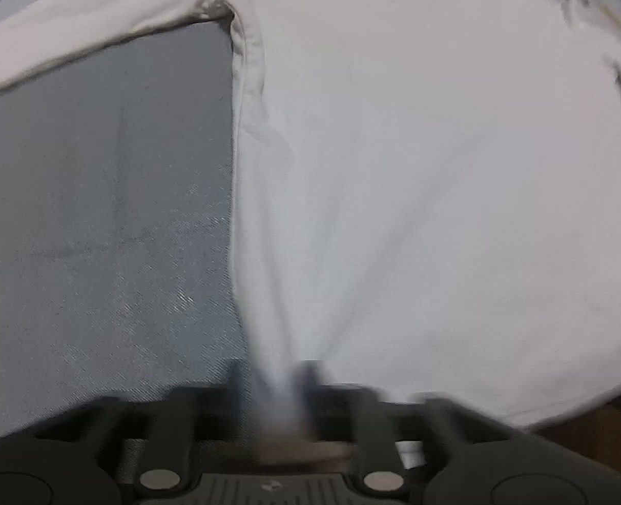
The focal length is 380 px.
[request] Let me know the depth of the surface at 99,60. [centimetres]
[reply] 25.0
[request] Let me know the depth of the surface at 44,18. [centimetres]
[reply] 27.2
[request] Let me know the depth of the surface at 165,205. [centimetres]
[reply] 21.1
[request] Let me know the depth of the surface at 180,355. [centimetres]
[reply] 18.4
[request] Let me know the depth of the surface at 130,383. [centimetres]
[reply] 17.5
